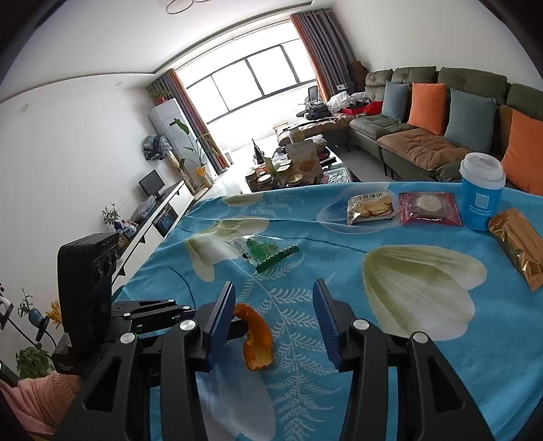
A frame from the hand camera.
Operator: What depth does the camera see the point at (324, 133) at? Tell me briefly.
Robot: Approximately 78.4 in.
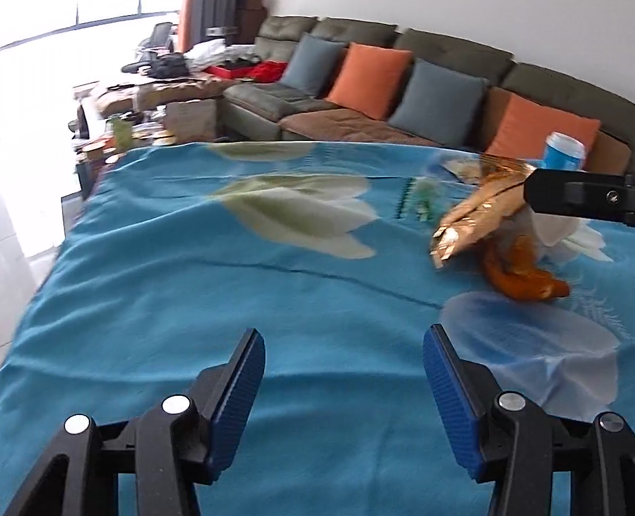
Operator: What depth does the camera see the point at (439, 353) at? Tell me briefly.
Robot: Approximately 3.9 in.
